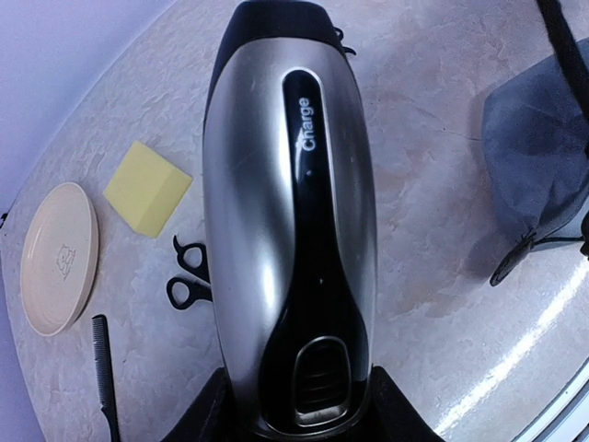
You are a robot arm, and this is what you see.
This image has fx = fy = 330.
Operator: Where in the image do you see the black-and-silver electric clipper, and how far from the camera (in cm)? Write 'n/a' for anything that's not in the picture.
Robot: (286, 212), 5.8 cm
Operator: As seen in the photo, which lies farther from the camera: the spot at pixel (474, 220) or the long black comb? Write 'n/a' for anything that's not in the picture.
Robot: the long black comb
Operator: Which one is closer to the lens, the spot at pixel (51, 292) or the spot at pixel (410, 311), in this image?
Robot: the spot at pixel (410, 311)
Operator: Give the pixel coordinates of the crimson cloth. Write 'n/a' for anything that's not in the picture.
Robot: n/a
